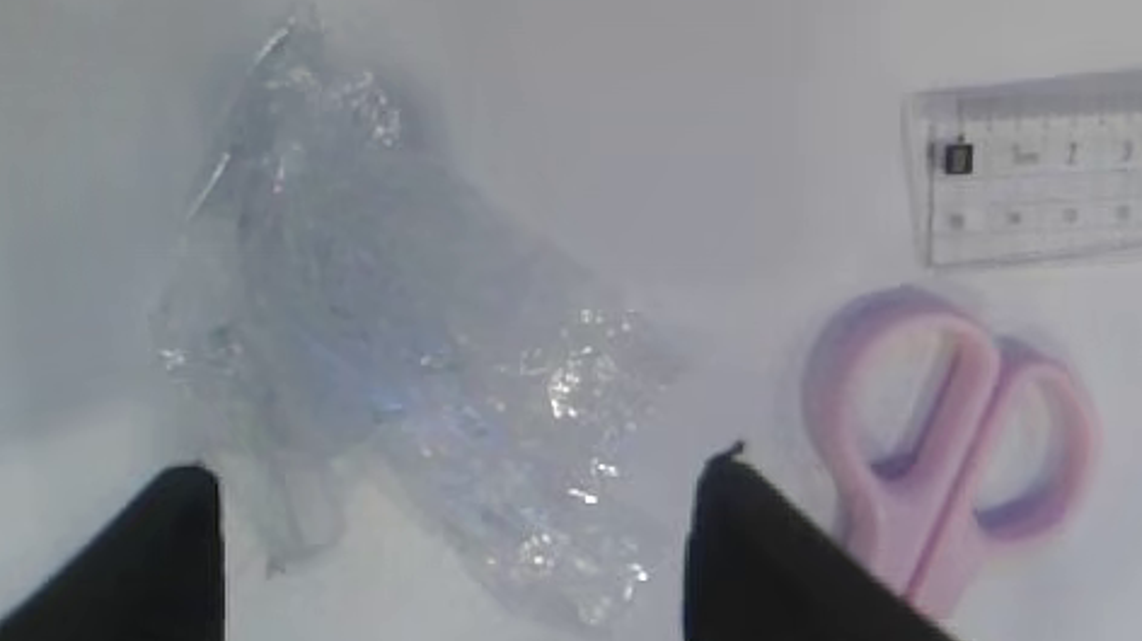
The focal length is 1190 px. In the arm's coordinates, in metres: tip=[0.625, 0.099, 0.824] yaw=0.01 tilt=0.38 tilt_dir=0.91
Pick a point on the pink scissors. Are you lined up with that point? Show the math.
Pink scissors: pixel (923, 535)
Where the gripper would land: (370, 432)
Offset right in the image: about 0.087 m
Offset up in the image: about -0.020 m
Image right, in the arm's axes = (cos(yaw), sin(yaw)) = (cos(0.01), sin(0.01)) = (1.000, 0.010)
Image up, in the arm's axes = (-sin(yaw), cos(yaw)) = (-0.010, 1.000)
Move = offset right * image right + offset up * image up = 0.087 * (1.000, 0.010) + (-0.020) * (-0.010, 1.000) = (0.087, -0.019) m
New position = tip + move = (0.625, 0.099) + (0.087, -0.019) = (0.712, 0.080) m
Length of the move = sqrt(0.087^2 + (-0.019)^2) = 0.089 m
Lined up (within 0.02 m)? 0.089 >= 0.02, so no
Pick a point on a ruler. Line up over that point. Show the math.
Ruler: pixel (1068, 168)
Where the gripper would land: (370, 432)
Offset right in the image: about 0.111 m
Offset up in the image: about 0.037 m
Image right, in the arm's axes = (cos(yaw), sin(yaw)) = (cos(0.01), sin(0.01)) = (1.000, 0.010)
Image up, in the arm's axes = (-sin(yaw), cos(yaw)) = (-0.010, 1.000)
Move = offset right * image right + offset up * image up = 0.111 * (1.000, 0.010) + 0.037 * (-0.010, 1.000) = (0.111, 0.038) m
New position = tip + move = (0.625, 0.099) + (0.111, 0.038) = (0.736, 0.137) m
Length of the move = sqrt(0.111^2 + 0.038^2) = 0.117 m
Lined up already (within 0.02 m)? 0.117 >= 0.02, so no
